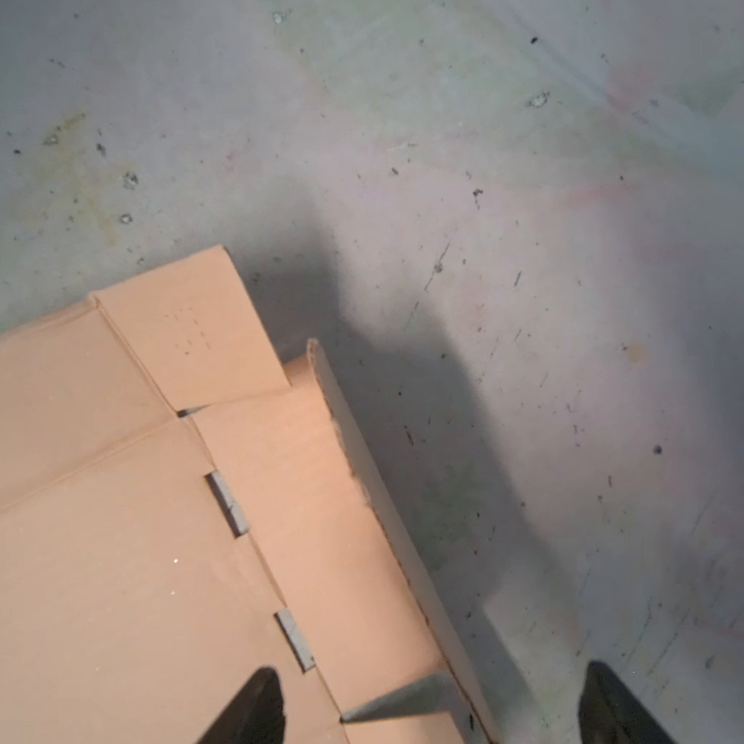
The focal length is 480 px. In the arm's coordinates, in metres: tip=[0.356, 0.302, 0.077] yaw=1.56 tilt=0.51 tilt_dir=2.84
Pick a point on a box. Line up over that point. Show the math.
Box: at (23, 551)
Where the gripper would land: (393, 590)
Error right in the image ≈ -0.109 m
Error up in the image ≈ 0.013 m
Image right, in the arm's axes = (cos(yaw), sin(yaw)) = (cos(1.56), sin(1.56)) = (0.011, 1.000)
Image up, in the arm's axes = (-sin(yaw), cos(yaw)) = (-1.000, 0.011)
Move = error right × image right + error up × image up = -0.109 × (0.011, 1.000) + 0.013 × (-1.000, 0.011) = (-0.014, -0.109) m
Target = tip + move = (0.356, 0.302) + (-0.014, -0.109) = (0.342, 0.193) m
Length of the move = √((-0.014)² + (-0.109)²) = 0.110 m
Lined up already (within 0.02 m)? 0.110 ≥ 0.02, so no
